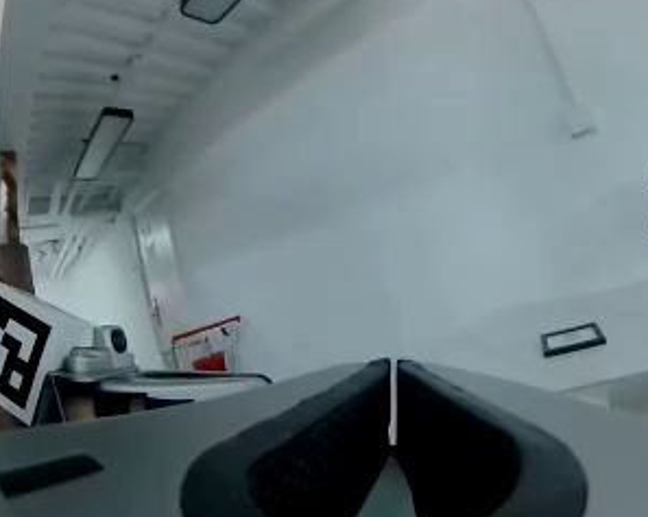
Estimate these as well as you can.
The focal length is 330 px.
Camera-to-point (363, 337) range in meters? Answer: 1.60
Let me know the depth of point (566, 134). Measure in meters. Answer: 0.84
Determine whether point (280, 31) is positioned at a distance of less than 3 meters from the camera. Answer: yes
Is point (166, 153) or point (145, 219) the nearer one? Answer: point (166, 153)
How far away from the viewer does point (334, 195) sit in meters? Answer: 1.56
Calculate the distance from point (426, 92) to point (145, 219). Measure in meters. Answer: 3.19
